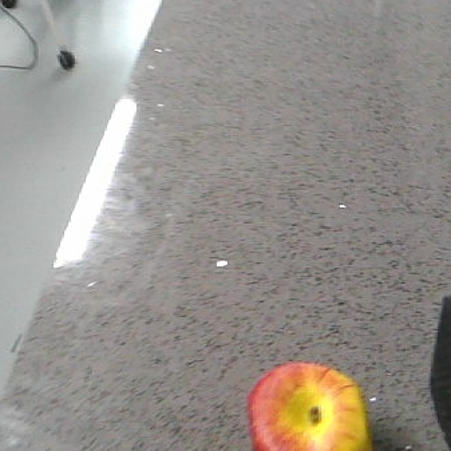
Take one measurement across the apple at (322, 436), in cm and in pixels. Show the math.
True size ≈ 5.8 cm
Opposite edges: (253, 447), (369, 430)
Size in pixels = √((369 − 253)² + (447 − 430)²) = 117 px
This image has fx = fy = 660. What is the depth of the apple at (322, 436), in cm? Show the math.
Distance = focal length × true size ÷ size in pixels = 660 × 5.8 ÷ 117 = 32.7 cm
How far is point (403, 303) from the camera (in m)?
0.457
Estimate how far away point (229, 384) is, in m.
0.420
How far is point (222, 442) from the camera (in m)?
0.394
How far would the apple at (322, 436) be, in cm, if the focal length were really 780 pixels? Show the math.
Distance = focal length × true size ÷ size in pixels = 780 × 5.8 ÷ 117 = 38.7 cm
